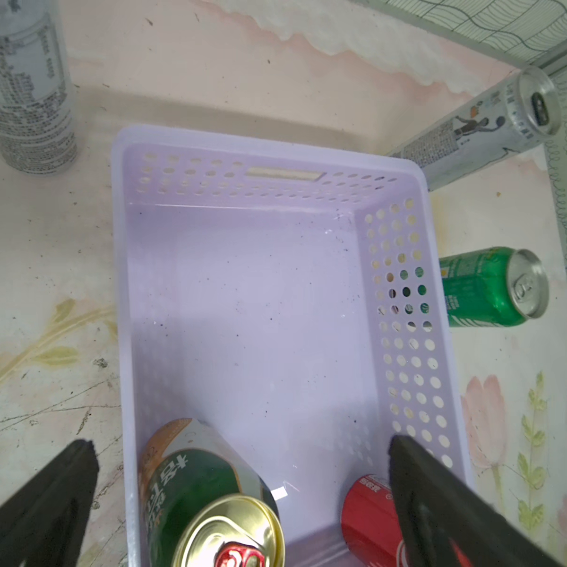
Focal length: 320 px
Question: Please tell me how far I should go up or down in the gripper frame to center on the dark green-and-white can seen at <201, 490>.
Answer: Down by 65 millimeters.

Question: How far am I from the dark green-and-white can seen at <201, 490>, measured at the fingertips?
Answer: Approximately 74 millimeters.

